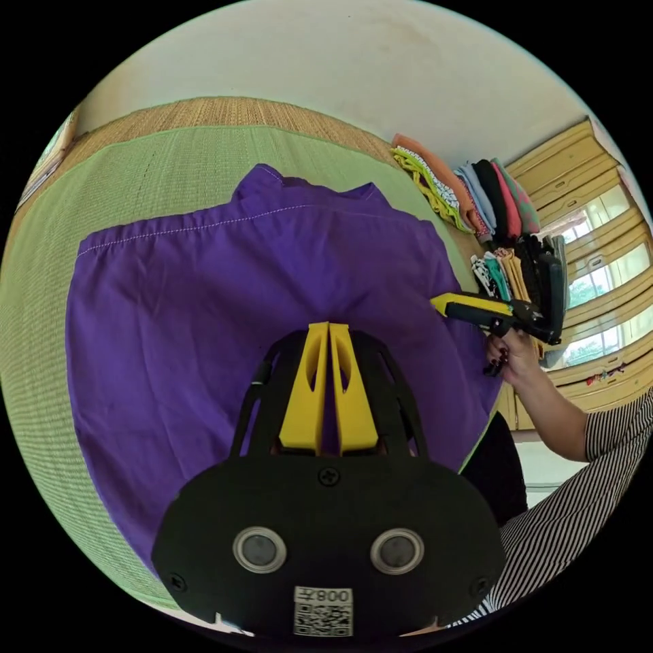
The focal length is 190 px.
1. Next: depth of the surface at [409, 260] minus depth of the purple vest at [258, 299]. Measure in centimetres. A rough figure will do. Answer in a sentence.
The surface at [409, 260] is 10 centimeters farther back.
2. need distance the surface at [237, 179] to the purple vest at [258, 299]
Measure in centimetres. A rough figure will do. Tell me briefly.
roughly 20 centimeters
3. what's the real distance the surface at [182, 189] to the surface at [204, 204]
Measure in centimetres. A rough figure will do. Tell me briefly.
5 centimeters or so.
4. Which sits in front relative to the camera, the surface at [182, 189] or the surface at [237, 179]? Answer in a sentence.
The surface at [182, 189] is nearer the lens.
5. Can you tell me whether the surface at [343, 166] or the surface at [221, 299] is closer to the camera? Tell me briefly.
The surface at [221, 299], it seems.
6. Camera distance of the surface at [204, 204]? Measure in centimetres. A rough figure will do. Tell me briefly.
Looks like 18 centimeters.
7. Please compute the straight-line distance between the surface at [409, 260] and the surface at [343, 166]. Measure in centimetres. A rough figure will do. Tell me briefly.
Approximately 29 centimeters.
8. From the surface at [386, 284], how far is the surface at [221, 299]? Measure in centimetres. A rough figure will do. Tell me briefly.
Estimated: 18 centimeters.
